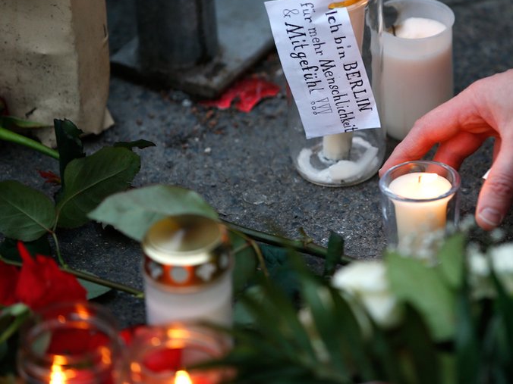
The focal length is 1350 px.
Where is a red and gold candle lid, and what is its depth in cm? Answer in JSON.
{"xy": [186, 251], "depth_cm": 80.5}
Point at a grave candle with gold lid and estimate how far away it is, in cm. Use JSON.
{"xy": [187, 271], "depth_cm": 80.5}
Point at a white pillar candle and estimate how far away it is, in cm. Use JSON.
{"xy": [356, 19], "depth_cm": 104.2}
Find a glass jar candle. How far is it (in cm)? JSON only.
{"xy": [367, 32], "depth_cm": 107.9}
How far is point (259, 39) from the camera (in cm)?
127.1
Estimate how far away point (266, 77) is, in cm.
125.0
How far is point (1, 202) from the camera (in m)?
0.987
